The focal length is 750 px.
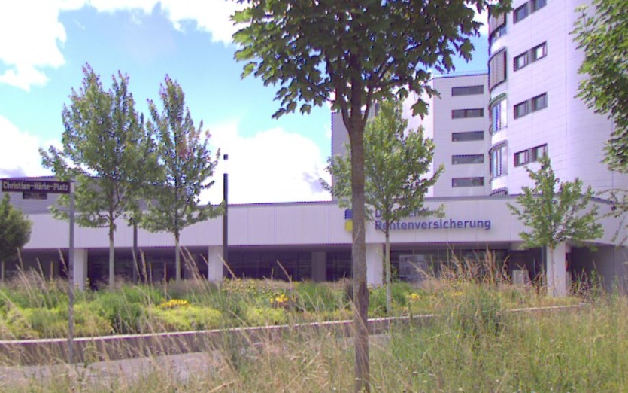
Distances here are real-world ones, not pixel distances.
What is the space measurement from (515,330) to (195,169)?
15348 mm

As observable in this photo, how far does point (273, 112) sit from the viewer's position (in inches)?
249

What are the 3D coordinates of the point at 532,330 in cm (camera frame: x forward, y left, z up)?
(835, -234, -141)

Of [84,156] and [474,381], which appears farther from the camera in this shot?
[84,156]

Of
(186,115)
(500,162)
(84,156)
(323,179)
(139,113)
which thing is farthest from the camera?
(500,162)

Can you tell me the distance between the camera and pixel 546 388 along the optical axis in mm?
7014

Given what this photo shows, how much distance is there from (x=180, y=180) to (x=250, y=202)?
22226 millimetres

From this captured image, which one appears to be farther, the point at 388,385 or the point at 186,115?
the point at 186,115

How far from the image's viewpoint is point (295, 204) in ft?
147

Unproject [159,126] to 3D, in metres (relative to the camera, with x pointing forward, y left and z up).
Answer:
(23.20, 4.87, 2.11)

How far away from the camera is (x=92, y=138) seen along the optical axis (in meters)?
19.7

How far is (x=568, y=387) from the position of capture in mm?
6846

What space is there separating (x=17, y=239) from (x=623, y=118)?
35.0 m

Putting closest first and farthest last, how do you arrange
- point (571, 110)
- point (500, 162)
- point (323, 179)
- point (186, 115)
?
point (323, 179), point (186, 115), point (571, 110), point (500, 162)

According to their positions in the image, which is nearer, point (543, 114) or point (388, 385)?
point (388, 385)

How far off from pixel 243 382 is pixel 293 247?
44.6 m

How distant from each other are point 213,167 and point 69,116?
4.80 metres

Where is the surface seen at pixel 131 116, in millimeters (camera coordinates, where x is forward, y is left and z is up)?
(19600, 4846, 2042)

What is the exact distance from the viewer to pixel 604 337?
7.90 metres

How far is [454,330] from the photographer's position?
7.95 metres

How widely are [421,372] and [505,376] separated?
0.73 meters

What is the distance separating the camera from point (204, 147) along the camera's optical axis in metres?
23.3

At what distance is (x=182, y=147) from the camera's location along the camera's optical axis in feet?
74.2
